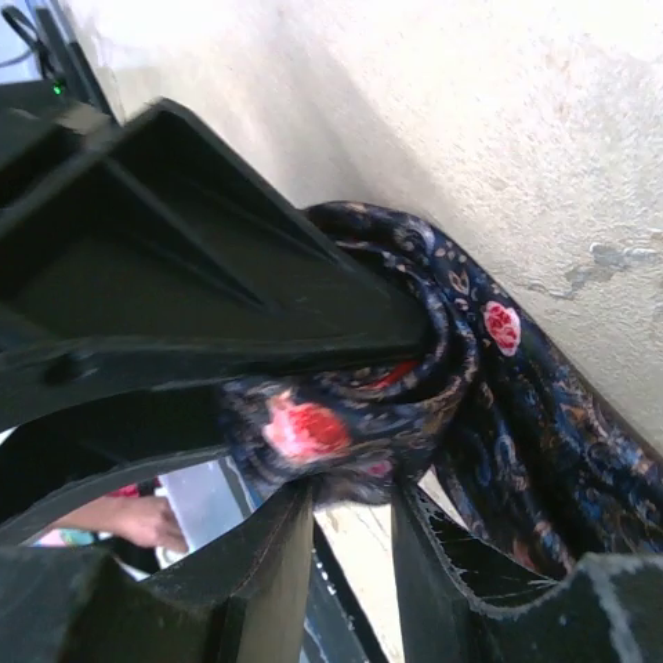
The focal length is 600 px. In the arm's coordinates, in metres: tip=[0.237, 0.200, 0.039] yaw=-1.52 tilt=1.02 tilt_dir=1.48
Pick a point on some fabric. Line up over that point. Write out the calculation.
Fabric: pixel (485, 410)
Spot straight below the gripper: (346, 486)
Offset right in the image ≈ 0.013 m
Offset up in the image ≈ 0.020 m
Image right, in the arm's axes = (cos(yaw), sin(yaw)) = (cos(-1.52), sin(-1.52)) = (0.051, -0.999)
Image up, in the arm's axes = (-sin(yaw), cos(yaw)) = (0.999, 0.051)
Move = offset right * image right + offset up * image up = 0.013 * (0.051, -0.999) + 0.020 * (0.999, 0.051) = (0.021, -0.012) m
Goal = tip + move = (0.237, 0.200) + (0.021, -0.012) = (0.258, 0.188) m
Length of the move = sqrt(0.021^2 + (-0.012)^2) = 0.024 m
Lined up before the move (within 0.02 m)? 0.024 >= 0.02, so no
